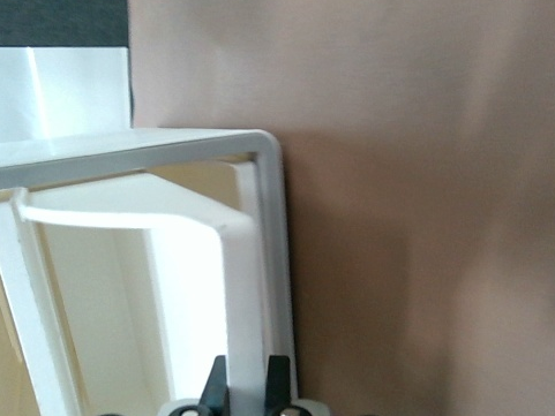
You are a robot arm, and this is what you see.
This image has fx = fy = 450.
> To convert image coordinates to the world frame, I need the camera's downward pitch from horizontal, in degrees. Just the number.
26
